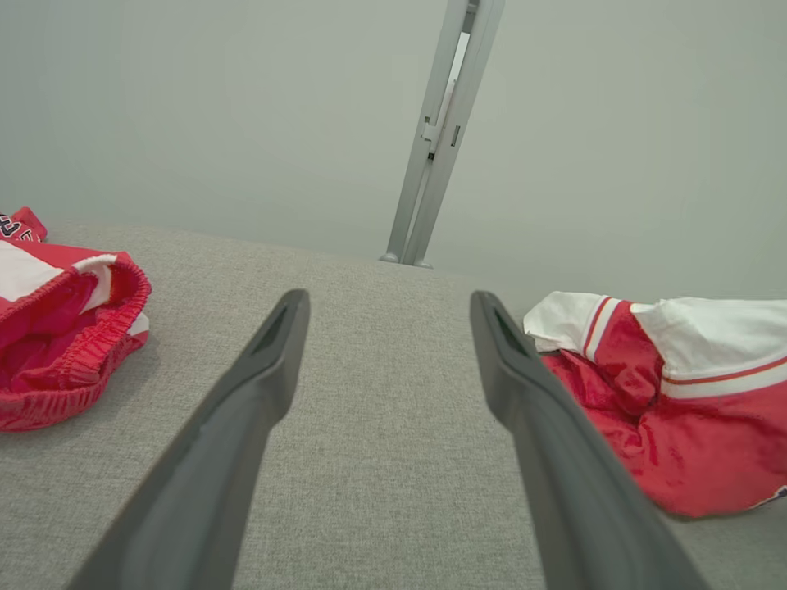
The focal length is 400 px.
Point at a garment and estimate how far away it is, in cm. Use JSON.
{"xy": [707, 379], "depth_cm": 26.2}
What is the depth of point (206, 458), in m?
0.063
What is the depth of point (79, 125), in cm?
64.6
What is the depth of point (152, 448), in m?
0.213
